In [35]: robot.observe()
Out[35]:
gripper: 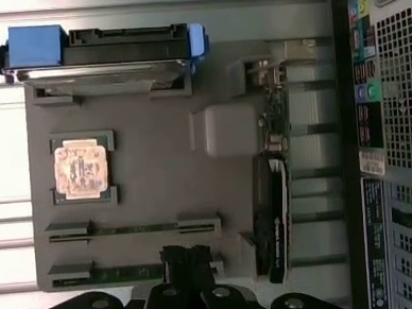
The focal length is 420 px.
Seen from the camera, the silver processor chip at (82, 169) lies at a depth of 13.3in.
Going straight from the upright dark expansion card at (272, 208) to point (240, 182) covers 2.7in.
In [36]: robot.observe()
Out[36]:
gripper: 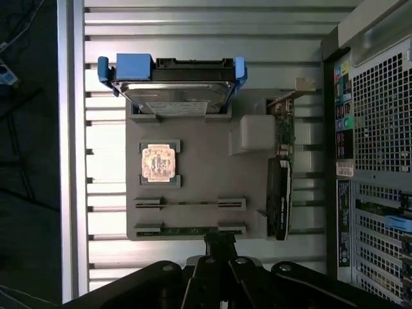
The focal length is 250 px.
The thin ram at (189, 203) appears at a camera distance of 13.4in.
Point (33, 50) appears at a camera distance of 45.6in.
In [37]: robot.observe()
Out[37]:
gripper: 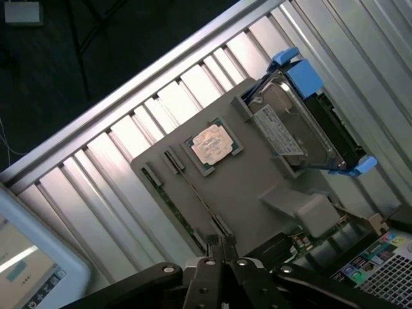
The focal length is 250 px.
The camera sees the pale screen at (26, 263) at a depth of 12.2in.
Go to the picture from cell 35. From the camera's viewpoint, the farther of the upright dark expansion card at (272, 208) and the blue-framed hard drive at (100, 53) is the upright dark expansion card.
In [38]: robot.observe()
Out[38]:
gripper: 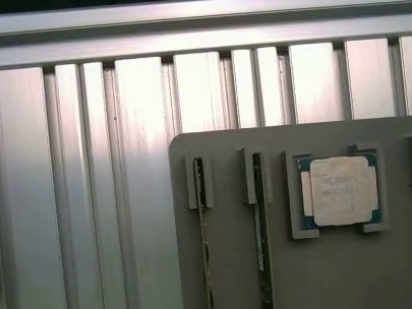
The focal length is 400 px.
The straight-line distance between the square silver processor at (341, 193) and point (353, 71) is 3.5in.
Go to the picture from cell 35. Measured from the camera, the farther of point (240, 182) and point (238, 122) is point (240, 182).
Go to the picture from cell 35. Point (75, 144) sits 13.3in from the camera.
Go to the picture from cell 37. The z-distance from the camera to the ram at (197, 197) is 13.5in.
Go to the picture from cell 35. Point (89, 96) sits 13.6in from the camera.
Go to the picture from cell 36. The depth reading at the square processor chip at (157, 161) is 13.0in.
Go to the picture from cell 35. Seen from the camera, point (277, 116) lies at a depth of 12.1in.
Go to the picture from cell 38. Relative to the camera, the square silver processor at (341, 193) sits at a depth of 10.0in.
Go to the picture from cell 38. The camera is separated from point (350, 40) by 11.4in.
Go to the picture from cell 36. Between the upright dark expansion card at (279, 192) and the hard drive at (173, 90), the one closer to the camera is the hard drive.
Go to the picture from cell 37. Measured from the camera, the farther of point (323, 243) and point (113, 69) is point (113, 69).
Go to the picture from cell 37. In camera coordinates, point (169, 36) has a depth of 45.9in.
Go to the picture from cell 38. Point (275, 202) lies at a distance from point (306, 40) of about 4.6in.
